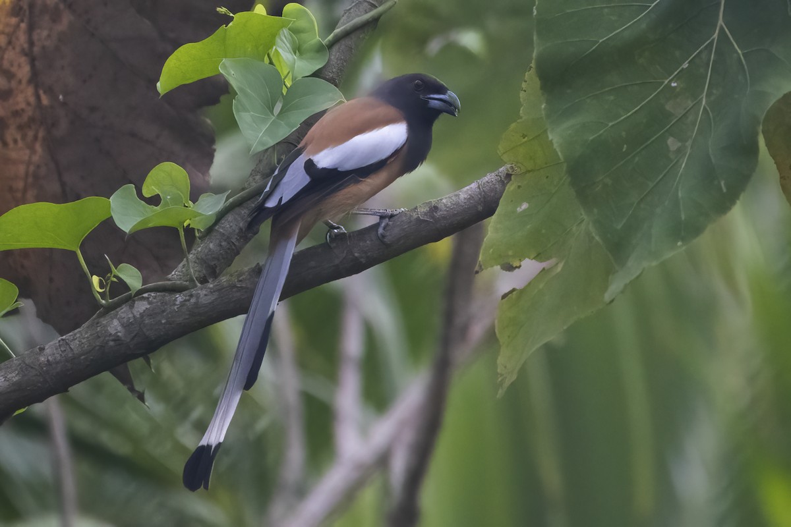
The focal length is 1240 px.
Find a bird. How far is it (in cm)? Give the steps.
Pixel: (325, 197)
Edge pixels: (182, 481), (410, 74)
Span in pixels = sqrt((410 - 182)^2 + (481 - 74)^2) = 467 px
Real span: about 41.0 cm
Depth = focal length * real span / span in pixels = 1240 * 41.0 / 467 = 108.9 cm
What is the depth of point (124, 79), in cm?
91.7
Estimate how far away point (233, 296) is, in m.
0.87
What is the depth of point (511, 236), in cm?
81.4
